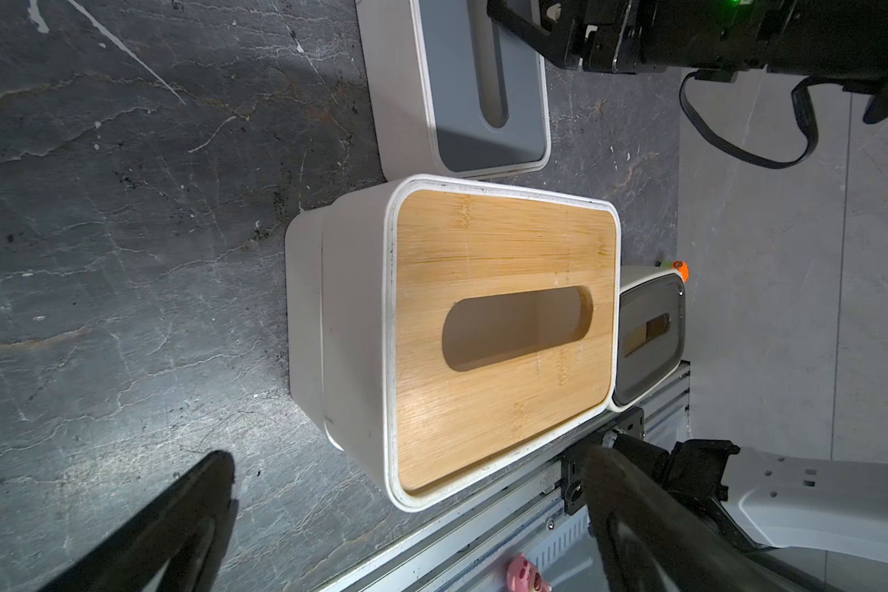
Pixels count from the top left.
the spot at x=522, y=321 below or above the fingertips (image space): above
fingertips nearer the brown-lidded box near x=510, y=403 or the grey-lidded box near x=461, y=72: the brown-lidded box
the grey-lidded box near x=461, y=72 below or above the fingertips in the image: above
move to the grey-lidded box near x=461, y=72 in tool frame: 0.031 meters to the right; 0.089 meters up; 0.189 meters forward
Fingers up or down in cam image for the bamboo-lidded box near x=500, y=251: up
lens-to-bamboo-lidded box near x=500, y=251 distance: 0.164 meters
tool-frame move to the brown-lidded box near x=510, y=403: 0.048 meters to the right; 0.044 meters down; 0.066 meters forward
